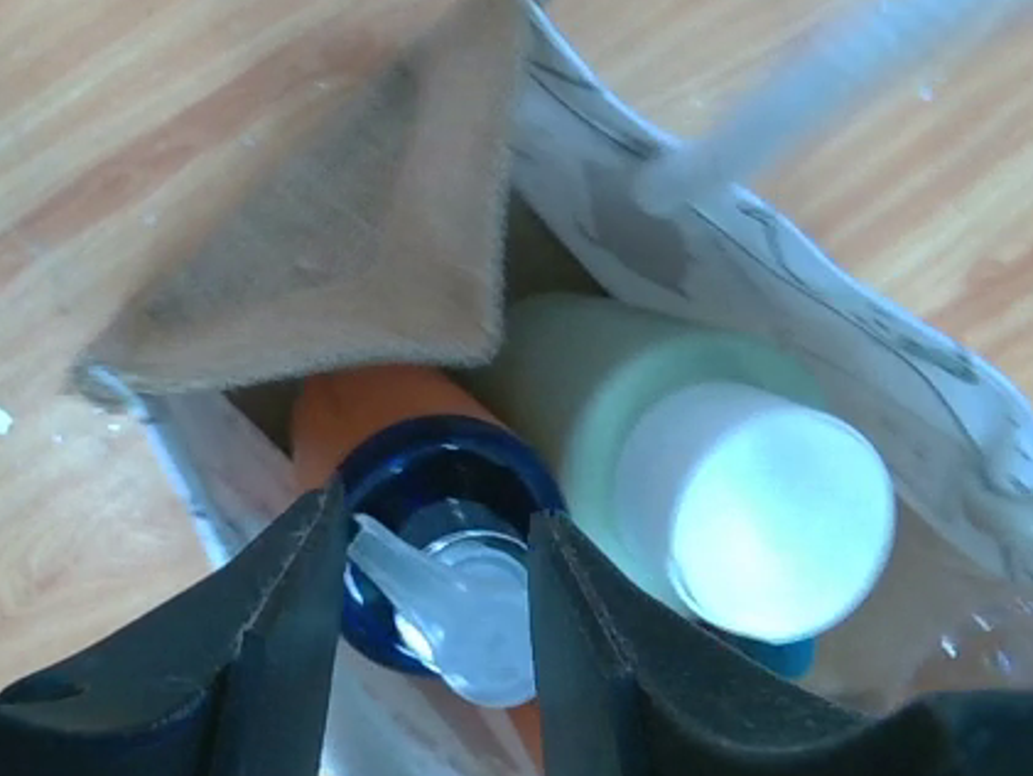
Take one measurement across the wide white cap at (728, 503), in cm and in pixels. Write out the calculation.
True size ≈ 5.6 cm
Edge pixels: (616, 462), (885, 562)
Apparent size = sqrt((885 - 616)^2 + (562 - 462)^2) = 287 px
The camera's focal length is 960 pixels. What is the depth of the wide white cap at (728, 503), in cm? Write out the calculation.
Distance from the camera = focal length * true size / apparent size = 960 * 5.6 / 287 = 18.7 cm
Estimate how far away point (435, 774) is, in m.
0.224
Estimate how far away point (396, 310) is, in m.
0.188
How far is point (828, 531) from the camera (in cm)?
18.6
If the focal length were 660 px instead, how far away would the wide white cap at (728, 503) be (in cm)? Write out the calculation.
Distance from the camera = focal length * true size / apparent size = 660 * 5.6 / 287 = 12.9 cm
